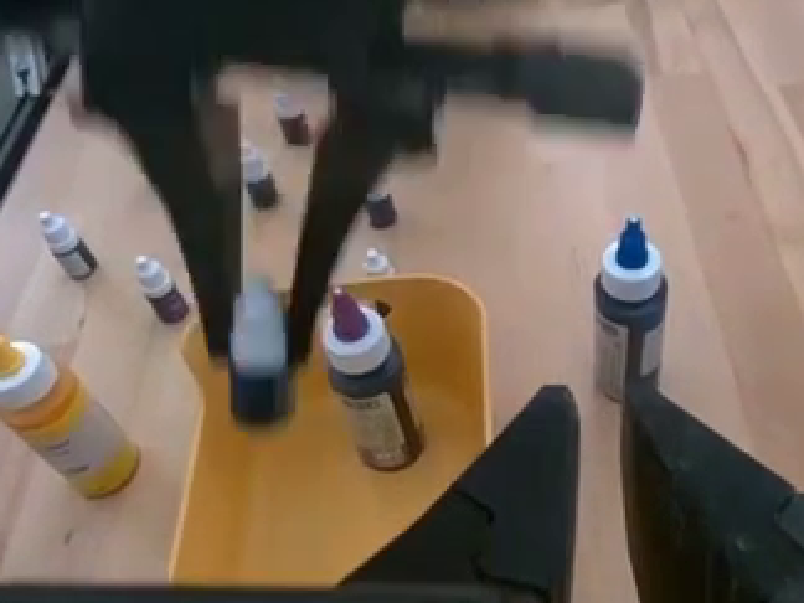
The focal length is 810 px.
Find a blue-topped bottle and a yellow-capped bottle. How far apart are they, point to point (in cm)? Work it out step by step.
Blue-topped bottle: at (629, 289), depth ≈ 36.6 cm
Yellow-capped bottle: at (43, 403), depth ≈ 35.7 cm
Offset across the image ≈ 26.6 cm
Depth offset = 36.6 - 35.7 = 0.9 cm
Total distance = √(offset across the image² + depth offset²) = √(26.6² + 0.9²) = 26.6 cm
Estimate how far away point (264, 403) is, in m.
0.223
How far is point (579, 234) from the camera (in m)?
0.512
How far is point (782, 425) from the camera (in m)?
0.416
